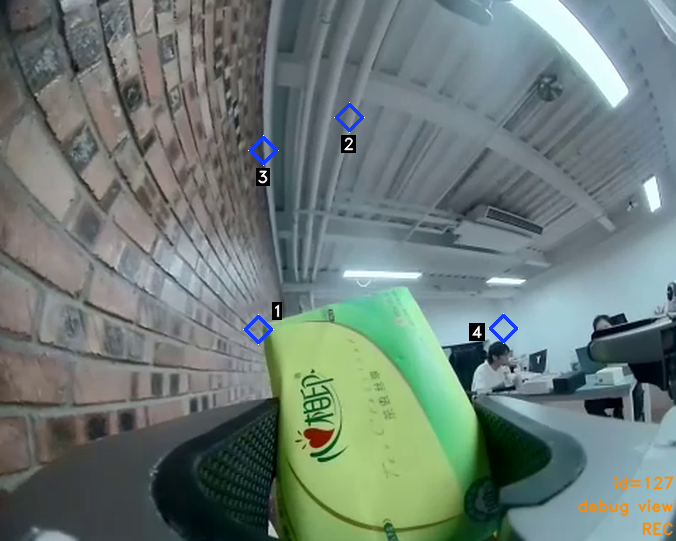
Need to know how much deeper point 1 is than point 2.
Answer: Roughly 0.20 meters farther from the camera.
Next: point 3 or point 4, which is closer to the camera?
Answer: That would be point 3.
